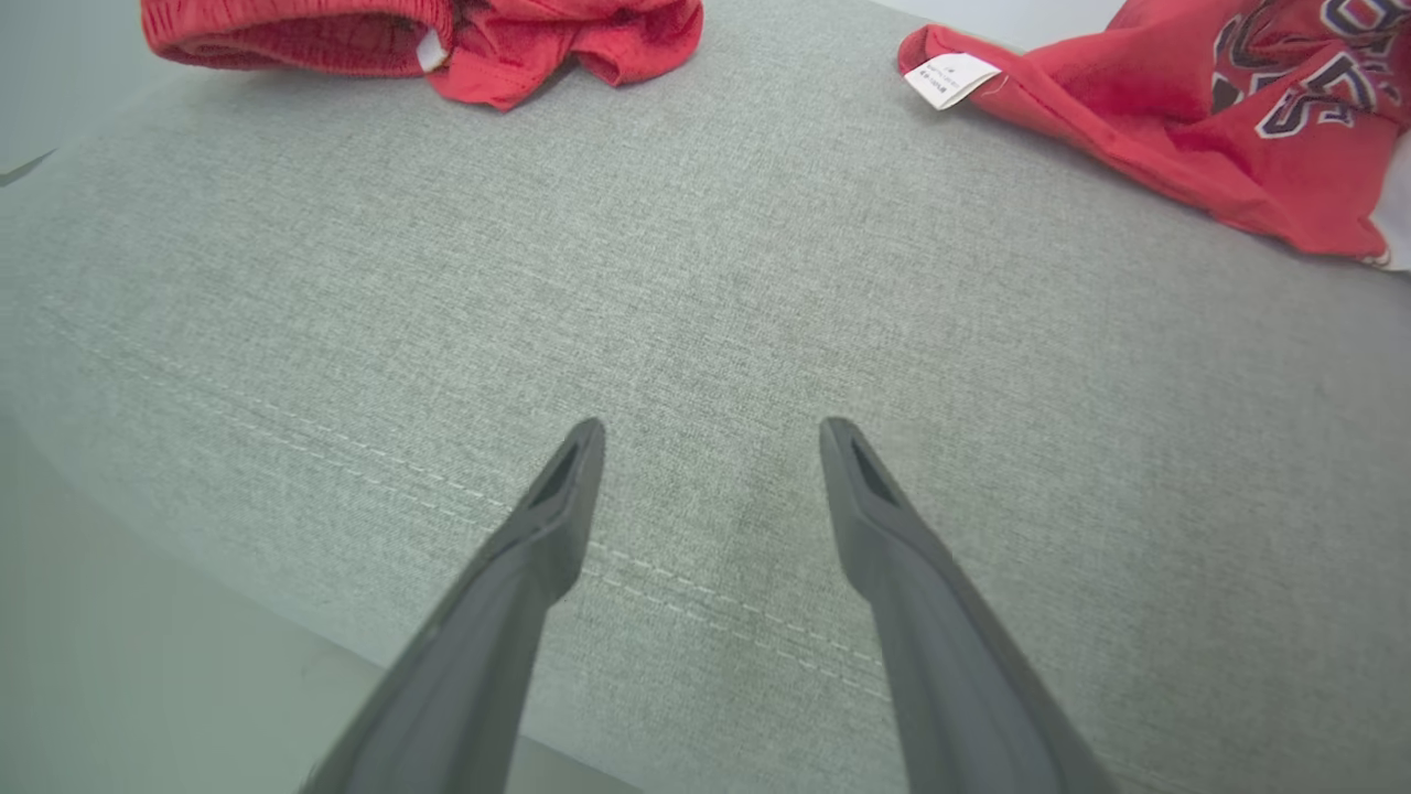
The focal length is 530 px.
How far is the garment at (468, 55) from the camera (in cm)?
21.3
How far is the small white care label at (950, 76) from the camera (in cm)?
22.6
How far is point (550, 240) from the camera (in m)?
0.184
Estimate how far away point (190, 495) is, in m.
0.174
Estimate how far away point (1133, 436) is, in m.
0.169
